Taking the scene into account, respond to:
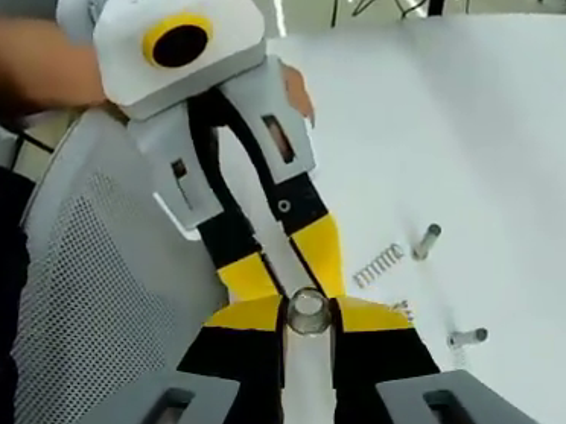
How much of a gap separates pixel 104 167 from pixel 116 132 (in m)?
0.035

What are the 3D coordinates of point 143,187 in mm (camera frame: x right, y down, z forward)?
(-128, -19, 278)

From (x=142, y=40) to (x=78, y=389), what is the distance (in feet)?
0.732

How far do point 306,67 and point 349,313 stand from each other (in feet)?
1.375

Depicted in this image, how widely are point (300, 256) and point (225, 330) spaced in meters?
0.064

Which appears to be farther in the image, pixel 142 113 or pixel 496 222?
pixel 496 222

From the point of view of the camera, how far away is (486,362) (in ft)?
0.755

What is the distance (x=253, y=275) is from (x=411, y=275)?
195 millimetres

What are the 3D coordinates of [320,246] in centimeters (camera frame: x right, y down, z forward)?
(1.7, 1.6, 14.5)

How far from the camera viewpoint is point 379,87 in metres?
0.400

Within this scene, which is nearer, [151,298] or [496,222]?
[151,298]

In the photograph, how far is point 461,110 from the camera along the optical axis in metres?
0.362

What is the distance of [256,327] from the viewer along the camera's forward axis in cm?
9.2

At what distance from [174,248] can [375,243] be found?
0.195 metres

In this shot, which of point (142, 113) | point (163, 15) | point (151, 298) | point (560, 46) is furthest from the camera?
point (560, 46)

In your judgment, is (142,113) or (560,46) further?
(560,46)

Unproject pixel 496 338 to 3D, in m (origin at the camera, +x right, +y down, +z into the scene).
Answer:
(0.194, 0.128, 0.238)

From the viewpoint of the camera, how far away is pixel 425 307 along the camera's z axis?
268 mm

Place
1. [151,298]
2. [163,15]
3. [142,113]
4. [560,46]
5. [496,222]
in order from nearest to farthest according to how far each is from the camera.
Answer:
[163,15], [142,113], [151,298], [496,222], [560,46]

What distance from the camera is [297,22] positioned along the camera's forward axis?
1872mm

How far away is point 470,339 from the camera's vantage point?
0.205 meters

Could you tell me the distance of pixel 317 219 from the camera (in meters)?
0.146

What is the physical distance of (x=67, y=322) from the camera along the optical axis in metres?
0.179
